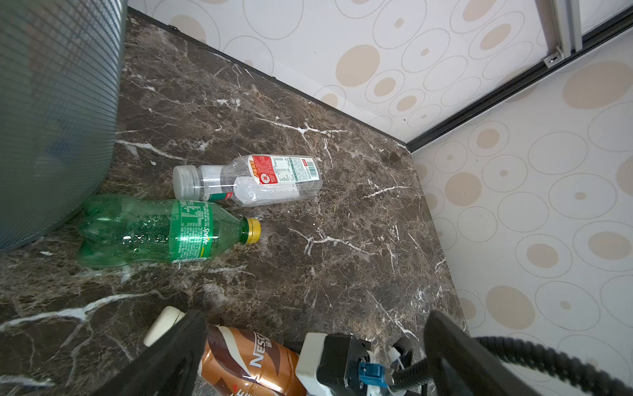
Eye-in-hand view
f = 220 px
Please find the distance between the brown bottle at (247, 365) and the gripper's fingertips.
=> ~16.2cm
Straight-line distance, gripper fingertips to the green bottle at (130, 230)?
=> ~18.7cm
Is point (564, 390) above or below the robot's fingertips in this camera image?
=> below
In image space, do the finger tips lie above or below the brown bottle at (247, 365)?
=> above
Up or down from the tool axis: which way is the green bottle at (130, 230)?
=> down
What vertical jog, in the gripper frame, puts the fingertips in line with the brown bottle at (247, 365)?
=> down 13.8cm
